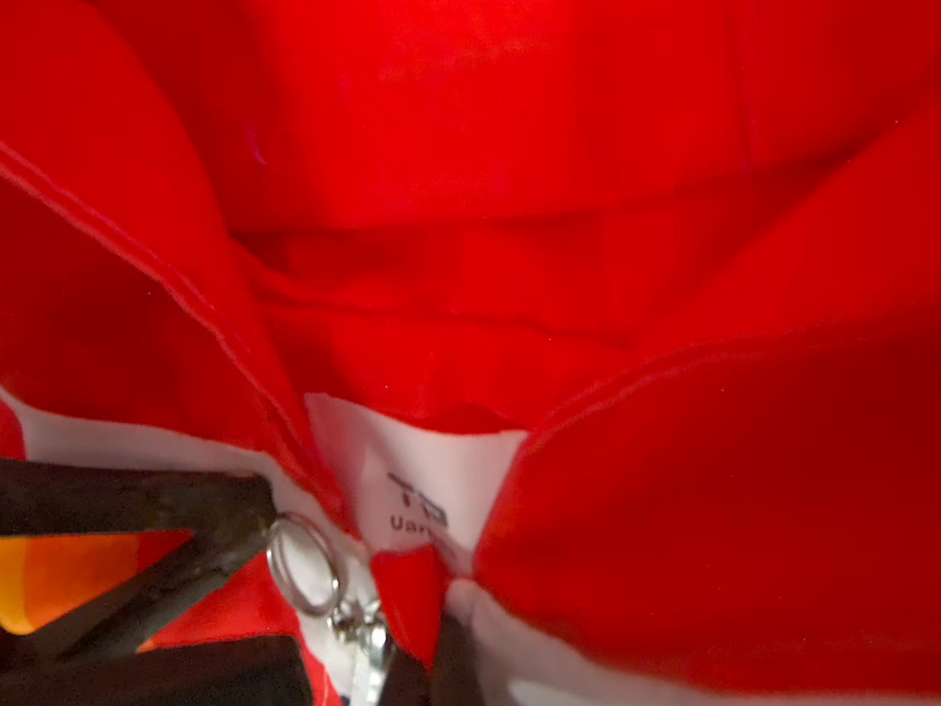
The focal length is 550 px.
> My fingers vs the white label at (422, 479): how far apart, left to right in cm?
Left: 0.4 cm.
> From the tips of the fingers, how far forward along the approach axis is the white label at (422, 479) in cm?
1.3 cm.
> As the gripper's camera sees it, which way, up or down, to aim at the white label at (422, 479)?
Up.
